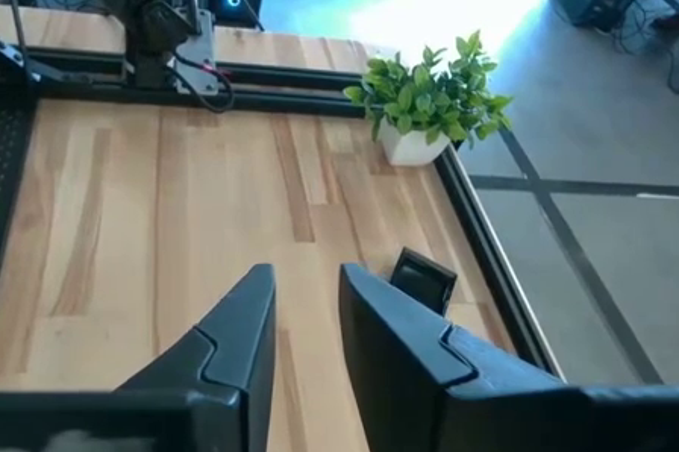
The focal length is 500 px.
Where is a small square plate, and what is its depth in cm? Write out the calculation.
Pixel: (422, 278)
Endpoints: (394, 266), (450, 294)
Size in pixels = √((450 − 394)² + (294 − 266)²) = 63 px
Physical size ≈ 6.3 cm
Distance from the camera = focal length × physical size ÷ size in pixels = 500 × 6.3 ÷ 63 = 50.0 cm
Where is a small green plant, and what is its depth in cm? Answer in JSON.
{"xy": [431, 96], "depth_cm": 52.1}
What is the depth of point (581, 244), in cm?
181.3
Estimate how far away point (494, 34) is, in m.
2.742
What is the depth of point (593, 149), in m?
2.214
